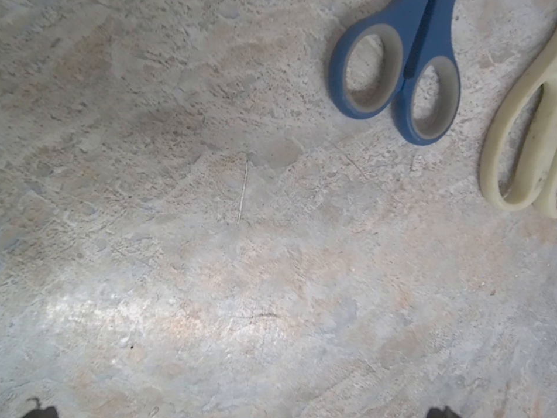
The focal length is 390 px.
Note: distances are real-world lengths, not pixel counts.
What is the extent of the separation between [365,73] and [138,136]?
0.09 meters

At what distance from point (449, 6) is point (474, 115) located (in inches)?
2.10

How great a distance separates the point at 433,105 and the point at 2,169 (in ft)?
0.56

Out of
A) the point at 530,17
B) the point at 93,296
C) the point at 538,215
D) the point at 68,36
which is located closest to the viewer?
the point at 68,36

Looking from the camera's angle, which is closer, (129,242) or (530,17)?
(129,242)

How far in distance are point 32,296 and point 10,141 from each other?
0.161 feet

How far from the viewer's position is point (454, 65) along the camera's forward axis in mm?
170

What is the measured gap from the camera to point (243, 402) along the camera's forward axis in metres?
0.18

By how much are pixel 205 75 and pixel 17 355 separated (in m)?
0.11

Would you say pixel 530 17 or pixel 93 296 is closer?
pixel 93 296

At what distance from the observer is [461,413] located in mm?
257

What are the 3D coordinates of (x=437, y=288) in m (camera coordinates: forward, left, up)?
(0.216, -0.082, -0.040)

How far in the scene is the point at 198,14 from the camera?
0.13 meters

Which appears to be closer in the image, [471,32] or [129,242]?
[129,242]

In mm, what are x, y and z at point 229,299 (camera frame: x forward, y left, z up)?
(161, 21, -35)

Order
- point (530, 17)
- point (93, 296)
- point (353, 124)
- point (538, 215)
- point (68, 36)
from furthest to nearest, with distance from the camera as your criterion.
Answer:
point (538, 215) > point (530, 17) > point (353, 124) > point (93, 296) > point (68, 36)

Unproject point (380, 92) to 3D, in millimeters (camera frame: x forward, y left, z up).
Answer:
(160, -40, 43)

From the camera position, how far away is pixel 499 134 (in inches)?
7.72

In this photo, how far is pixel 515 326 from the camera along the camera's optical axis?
25.7cm

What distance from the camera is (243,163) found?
148mm

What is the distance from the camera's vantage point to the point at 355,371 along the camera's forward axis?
205 mm

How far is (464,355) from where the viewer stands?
0.794 ft

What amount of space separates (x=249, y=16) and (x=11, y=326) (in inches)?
5.03
